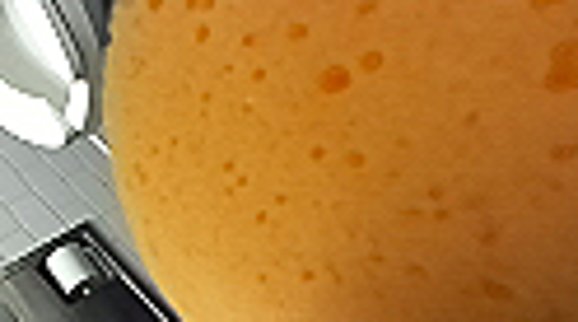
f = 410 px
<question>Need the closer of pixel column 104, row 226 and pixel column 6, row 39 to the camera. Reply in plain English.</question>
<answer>Pixel column 6, row 39 is nearer the lens.</answer>
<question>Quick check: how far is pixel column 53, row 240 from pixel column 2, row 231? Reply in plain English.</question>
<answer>Looks like 0.119 m.</answer>
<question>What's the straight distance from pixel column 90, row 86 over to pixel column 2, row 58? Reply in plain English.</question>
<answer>I'd say 0.283 m.</answer>
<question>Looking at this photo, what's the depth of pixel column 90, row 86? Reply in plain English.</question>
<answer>That's 0.632 m.</answer>
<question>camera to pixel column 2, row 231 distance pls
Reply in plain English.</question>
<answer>About 0.952 m.</answer>
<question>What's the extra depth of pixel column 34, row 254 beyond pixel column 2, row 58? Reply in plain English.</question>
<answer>The gap is 0.191 m.</answer>
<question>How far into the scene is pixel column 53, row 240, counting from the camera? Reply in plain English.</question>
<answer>Roughly 0.991 m.</answer>
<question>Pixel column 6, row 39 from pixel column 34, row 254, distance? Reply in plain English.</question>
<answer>~0.503 m</answer>
